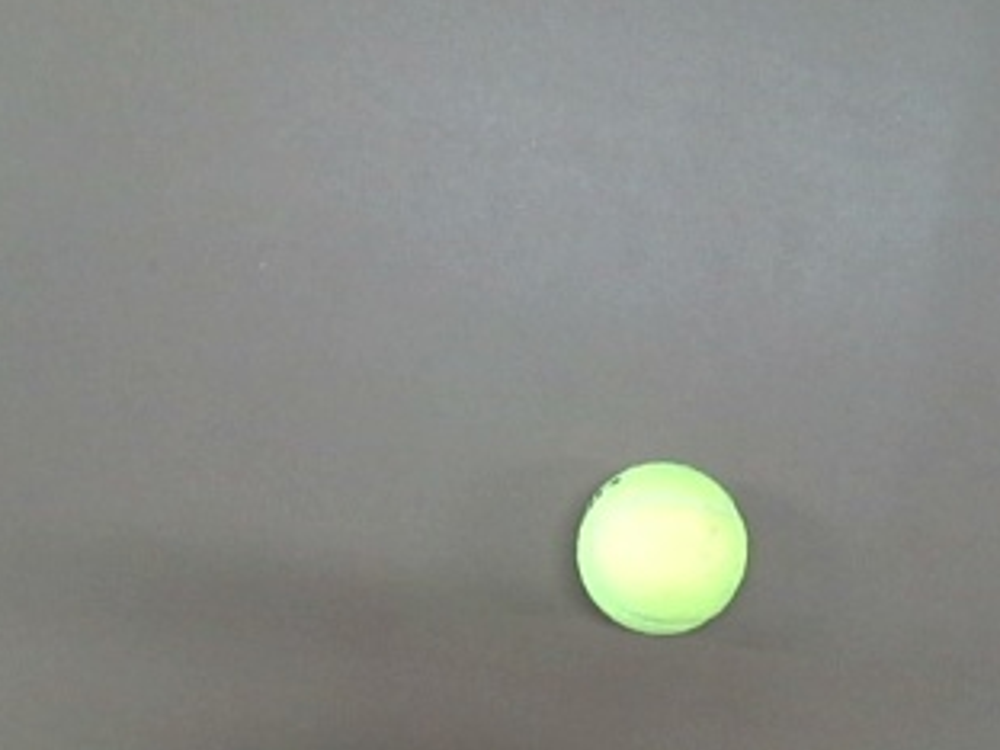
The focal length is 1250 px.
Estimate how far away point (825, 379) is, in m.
0.501
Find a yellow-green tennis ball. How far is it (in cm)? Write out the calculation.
Pixel: (665, 533)
Edge pixels: (661, 463), (661, 633)
Apparent size = 633 - 463 = 170 px
True size ~ 6.5 cm
Distance = focal length * true size / apparent size = 1250 * 6.5 / 170 = 47.8 cm
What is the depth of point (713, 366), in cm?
50.3
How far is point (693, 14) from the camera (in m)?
0.489
